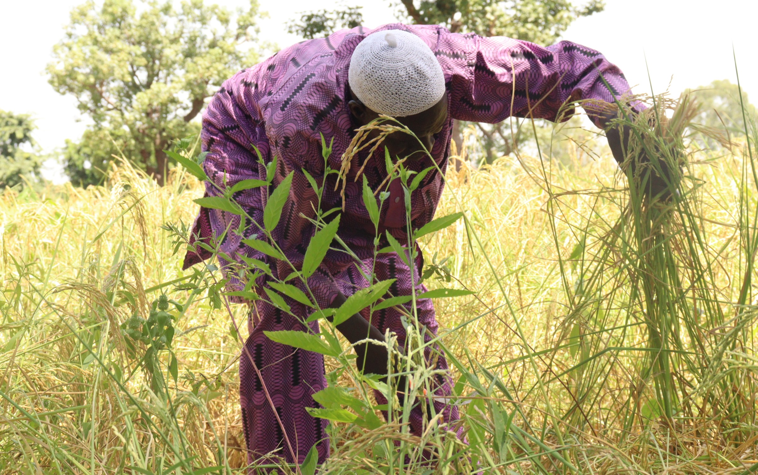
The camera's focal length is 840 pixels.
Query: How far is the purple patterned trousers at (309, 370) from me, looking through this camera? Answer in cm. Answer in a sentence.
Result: The camera is separated from the purple patterned trousers at (309, 370) by 198.8cm.
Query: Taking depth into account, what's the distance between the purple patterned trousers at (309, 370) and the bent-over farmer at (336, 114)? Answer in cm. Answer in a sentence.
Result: The estimated distance from the bent-over farmer at (336, 114) to the purple patterned trousers at (309, 370) is 62.8cm.
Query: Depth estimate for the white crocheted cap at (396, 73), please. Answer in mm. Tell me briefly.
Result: The depth of the white crocheted cap at (396, 73) is 1556mm.
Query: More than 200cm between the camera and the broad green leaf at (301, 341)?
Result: no
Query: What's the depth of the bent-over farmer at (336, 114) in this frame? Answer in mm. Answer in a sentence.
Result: Looking through the camera, the bent-over farmer at (336, 114) is about 1730mm away.
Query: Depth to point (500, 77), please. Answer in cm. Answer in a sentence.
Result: From where the picture was taken, point (500, 77) is about 186.5cm away.
